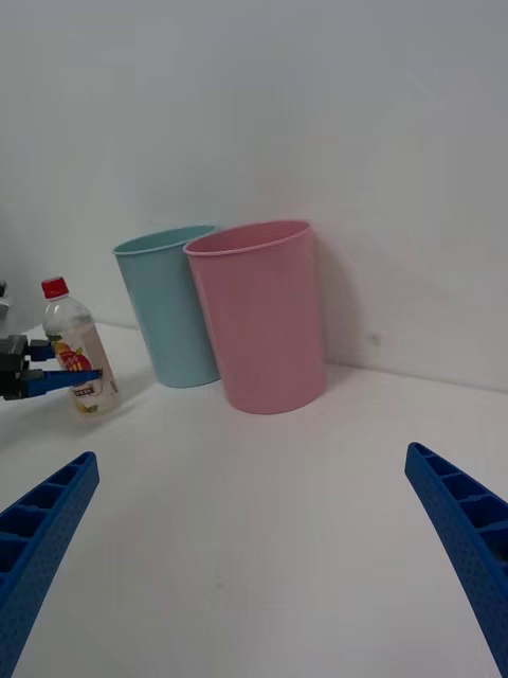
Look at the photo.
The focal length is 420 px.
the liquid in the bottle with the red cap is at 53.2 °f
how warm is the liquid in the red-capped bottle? 53.2 °f
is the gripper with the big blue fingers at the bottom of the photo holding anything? no, there's nothing between its fingers.
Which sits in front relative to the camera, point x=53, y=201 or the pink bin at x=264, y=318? the pink bin at x=264, y=318
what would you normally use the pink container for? holding trash
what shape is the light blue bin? it's a round, open-topped bin that narrows toward the bottom.
